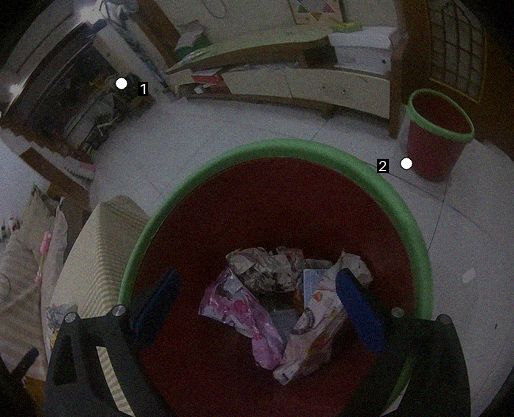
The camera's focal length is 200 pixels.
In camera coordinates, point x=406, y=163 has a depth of 57 cm.
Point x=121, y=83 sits 190 cm from the camera.
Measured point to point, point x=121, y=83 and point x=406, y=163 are 338 cm apart.
